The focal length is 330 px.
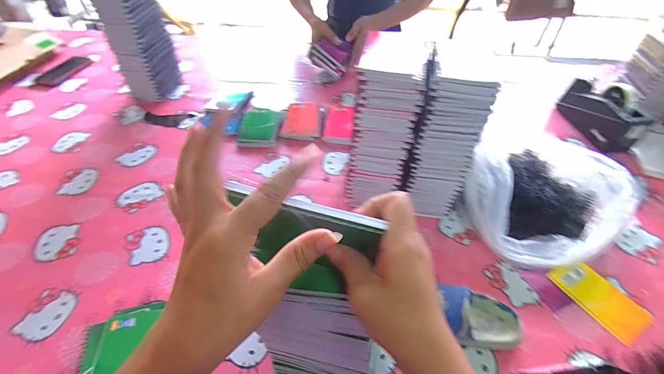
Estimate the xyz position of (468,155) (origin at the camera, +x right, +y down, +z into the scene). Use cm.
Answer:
(22.1, -5.1, 53.9)

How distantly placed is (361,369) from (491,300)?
253mm

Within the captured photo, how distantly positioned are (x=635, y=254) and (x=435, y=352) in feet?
1.998

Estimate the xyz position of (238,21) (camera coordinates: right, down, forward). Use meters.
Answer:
(-0.499, -0.882, 1.781)

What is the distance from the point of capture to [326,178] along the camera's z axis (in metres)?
0.725

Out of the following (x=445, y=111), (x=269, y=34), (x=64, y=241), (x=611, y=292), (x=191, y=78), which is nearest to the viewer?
(x=445, y=111)

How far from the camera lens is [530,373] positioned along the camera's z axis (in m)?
0.461

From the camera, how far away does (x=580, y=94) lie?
82.6cm

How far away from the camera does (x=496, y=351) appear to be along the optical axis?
1.573ft

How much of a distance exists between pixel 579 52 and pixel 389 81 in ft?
5.443

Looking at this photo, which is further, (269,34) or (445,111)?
(269,34)

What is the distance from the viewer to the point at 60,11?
5.194 ft

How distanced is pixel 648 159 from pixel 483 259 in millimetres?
683

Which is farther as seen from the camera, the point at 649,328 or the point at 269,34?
the point at 269,34

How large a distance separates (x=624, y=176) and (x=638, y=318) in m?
0.249

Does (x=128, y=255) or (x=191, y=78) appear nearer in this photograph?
(x=128, y=255)

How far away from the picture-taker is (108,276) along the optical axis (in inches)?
22.20

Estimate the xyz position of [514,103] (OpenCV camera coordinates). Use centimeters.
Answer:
(59.1, -26.9, 107.8)

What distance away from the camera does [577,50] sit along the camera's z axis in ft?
5.263

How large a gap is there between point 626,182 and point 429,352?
2.027ft

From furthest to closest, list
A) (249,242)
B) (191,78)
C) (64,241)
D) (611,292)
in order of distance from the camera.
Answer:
(191,78) > (64,241) > (611,292) > (249,242)

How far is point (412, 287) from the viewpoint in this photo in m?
0.214

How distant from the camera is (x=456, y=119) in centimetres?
49.5
